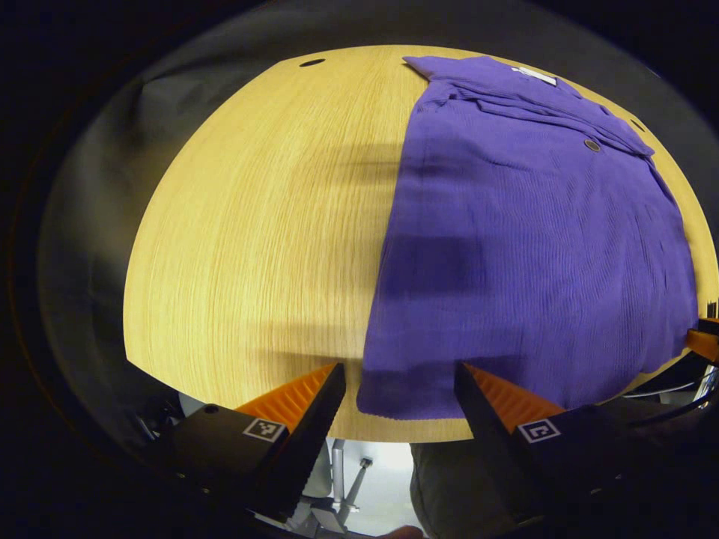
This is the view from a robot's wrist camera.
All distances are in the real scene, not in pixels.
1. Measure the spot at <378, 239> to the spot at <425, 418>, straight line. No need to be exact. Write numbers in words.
five inches
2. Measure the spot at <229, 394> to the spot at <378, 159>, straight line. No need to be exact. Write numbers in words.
ten inches
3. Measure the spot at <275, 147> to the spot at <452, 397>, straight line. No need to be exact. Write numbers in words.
eleven inches
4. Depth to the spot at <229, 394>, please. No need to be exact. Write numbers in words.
six inches
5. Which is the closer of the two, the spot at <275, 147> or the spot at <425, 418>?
the spot at <425, 418>
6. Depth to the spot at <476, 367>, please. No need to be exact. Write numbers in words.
five inches
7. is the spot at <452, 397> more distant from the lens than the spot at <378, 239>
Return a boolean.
false
